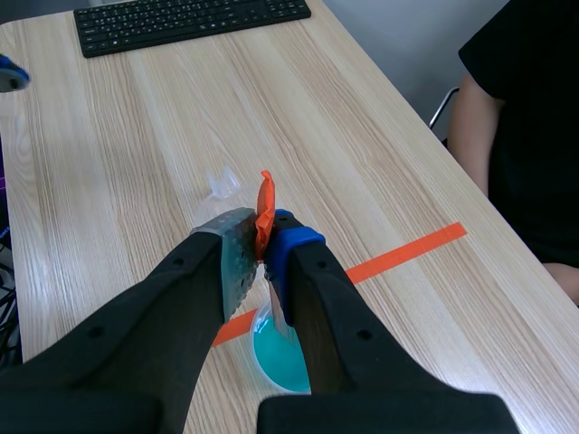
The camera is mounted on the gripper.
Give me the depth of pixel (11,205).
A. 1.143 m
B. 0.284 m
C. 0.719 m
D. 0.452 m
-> D
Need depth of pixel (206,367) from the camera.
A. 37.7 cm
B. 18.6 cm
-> A
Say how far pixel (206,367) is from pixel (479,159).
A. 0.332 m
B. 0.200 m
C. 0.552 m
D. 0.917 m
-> C
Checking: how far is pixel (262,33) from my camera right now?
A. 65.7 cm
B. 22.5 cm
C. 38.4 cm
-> A
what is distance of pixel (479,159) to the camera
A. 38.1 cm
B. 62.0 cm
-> B
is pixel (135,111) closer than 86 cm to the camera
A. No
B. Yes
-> B
